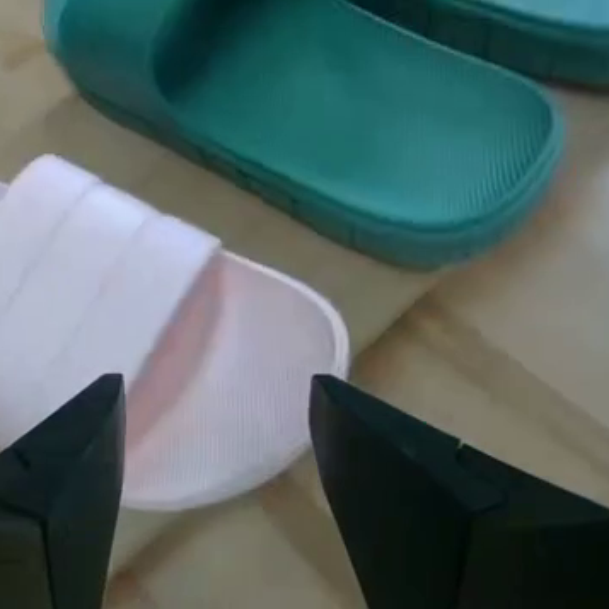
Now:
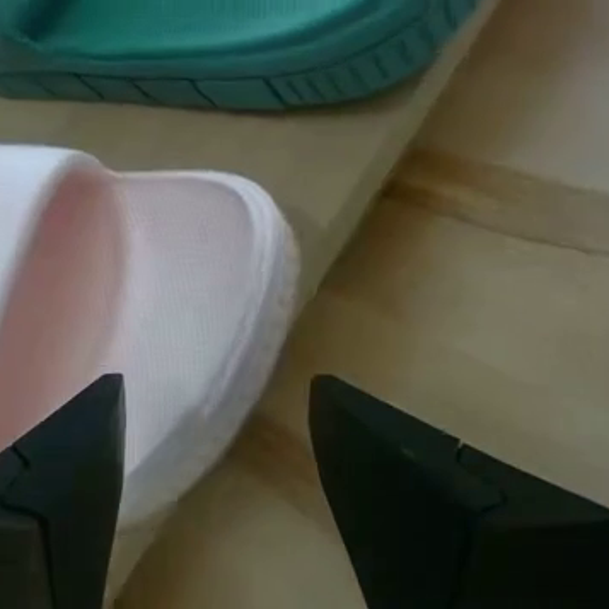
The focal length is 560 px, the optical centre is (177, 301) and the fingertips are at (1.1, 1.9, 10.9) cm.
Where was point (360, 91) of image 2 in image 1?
[408, 261]
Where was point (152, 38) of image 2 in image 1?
[278, 160]
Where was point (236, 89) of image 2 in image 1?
[323, 219]
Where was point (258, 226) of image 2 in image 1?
[338, 350]
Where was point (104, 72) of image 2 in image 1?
[227, 161]
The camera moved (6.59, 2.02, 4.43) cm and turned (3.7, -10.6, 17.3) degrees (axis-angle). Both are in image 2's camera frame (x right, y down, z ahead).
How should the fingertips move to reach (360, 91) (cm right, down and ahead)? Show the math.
In image 1: (408, 261)
Lens distortion: small
Corrected for the turn = (408, 261) rotated by (-3.7, 10.6, -17.3) degrees = (517, 205)
Disparity in x = 517 − 360 = 157 px
Pixels from centre = 517 − 177 = 340 px
Depth = (focal length × move right − pixels from centre × move ahead) / disparity = (560 × 6.59 − 340 × 4.43) / 157 = (3690.4 − 1506.2) / 157 = 2184.2 / 157 = 13.9 cm
Right of the camera = (x − centre x) × depth / focal length = (360 − 177) × 13.9 / 560 = 4.5 cm
Down from the camera = (y − centre y) × depth / focal length = (91 − 301) × 13.9 / 560 = -5.2 cm
Offset = (right, down, depth) − fingertips = (4.5, -5.2, 13.9) − (1.1, 1.9, 10.9) = (3.4, -7.1, 3.0) cm
Would the fingertips close on that exact spot? no
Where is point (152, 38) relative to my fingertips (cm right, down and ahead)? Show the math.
In image 1: (278, 160)
Lens distortion: small
Corrected for the turn = (278, 160) rotated by (-3.7, 10.6, -17.3) degrees = (342, 152)
Disparity in x = 342 − 152 = 190 px
Pixels from centre = 342 − 177 = 165 px
Depth = (focal length × move right − pixels from centre × move ahead) / disparity = (560 × 6.59 − 165 × 4.43) / 190 = (3690.4 − 730.95) / 190 = 2959.45 / 190 = 15.6 cm
Right of the camera = (x − centre x) × depth / focal length = (152 − 177) × 15.6 / 560 = -0.7 cm
Down from the camera = (y − centre y) × depth / focal length = (38 − 301) × 15.6 / 560 = -7.3 cm
Offset = (right, down, depth) − fingertips = (-0.7, -7.3, 15.6) − (1.1, 1.9, 10.9) = (-1.8, -9.2, 4.7) cm
Would the fingertips close on that exact spot? no
